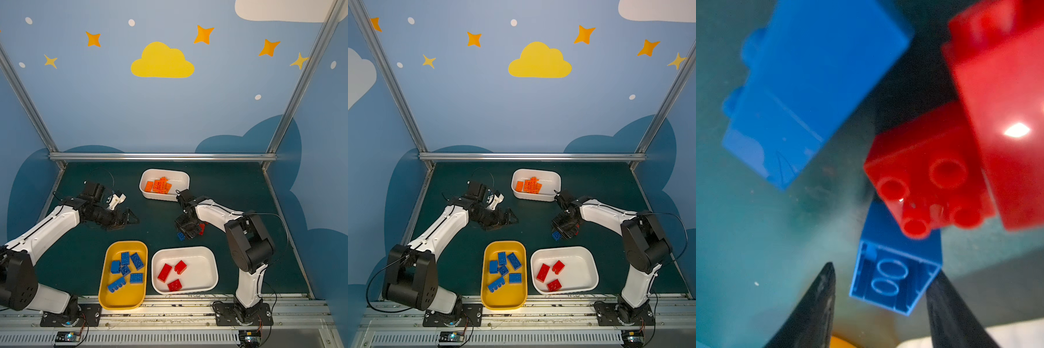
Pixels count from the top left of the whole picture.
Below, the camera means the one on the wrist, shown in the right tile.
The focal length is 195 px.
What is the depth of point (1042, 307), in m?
0.11
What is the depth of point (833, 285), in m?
0.09
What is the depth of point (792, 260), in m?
0.14
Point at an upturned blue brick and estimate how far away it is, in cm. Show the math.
Pixel: (893, 283)
Opposite edges: (859, 246), (938, 273)
Apparent size = √((938 − 859)² + (273 − 246)²) = 83 px
Real size ≈ 3.2 cm
Distance from the camera = focal length × real size / apparent size = 195 × 3.2 / 83 = 7.5 cm
